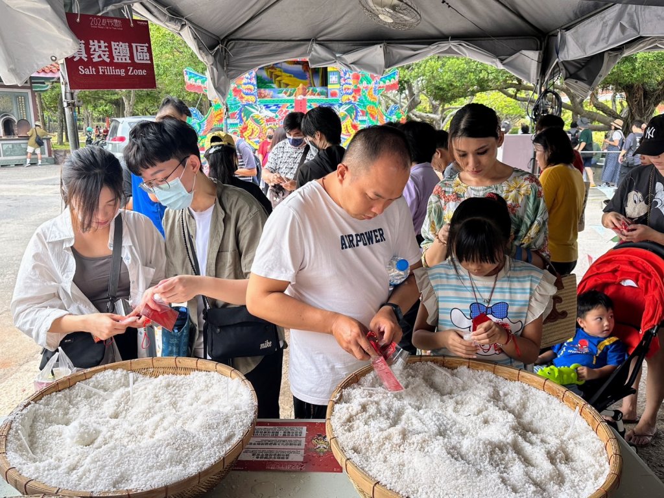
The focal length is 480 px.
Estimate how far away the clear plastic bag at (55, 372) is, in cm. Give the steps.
Edge pixels: (34, 388), (70, 360)
Actual size ≈ 14.3 cm
Size in the image = √((70 − 34)² + (388 − 360)²) = 46 px
Distance = focal length × actual size / size in the image = 480 × 14.3 / 46 = 149.2 cm
